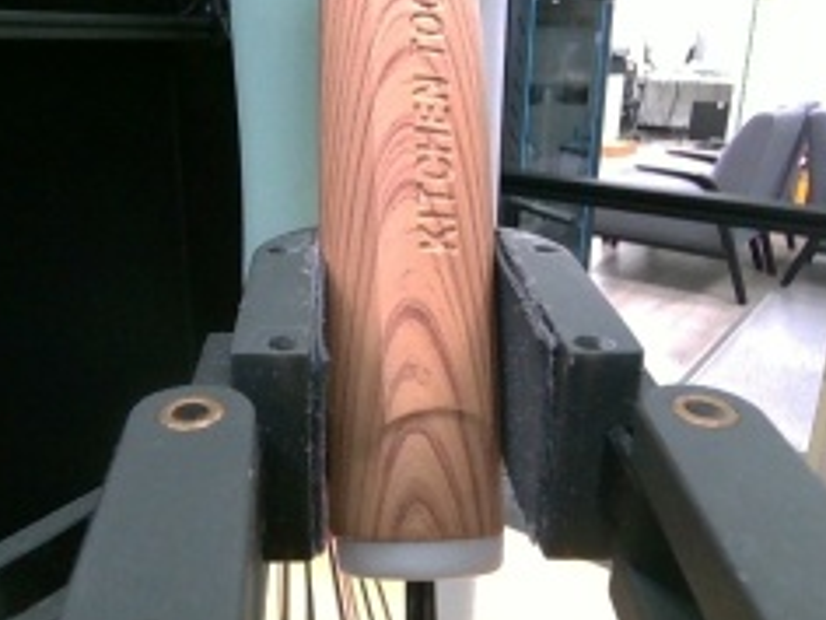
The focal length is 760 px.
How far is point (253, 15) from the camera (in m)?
0.163
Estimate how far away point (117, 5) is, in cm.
126.0
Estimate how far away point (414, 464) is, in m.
0.088
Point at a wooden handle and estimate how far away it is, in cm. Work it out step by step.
Location: (404, 180)
Endpoints: (322, 199), (486, 194)
Size in the image = sqrt((486 - 322)^2 + (199 - 194)^2) = 164 px
Actual size ≈ 2.1 cm
Depth = focal length * actual size / size in the image = 760 * 2.1 / 164 = 9.7 cm
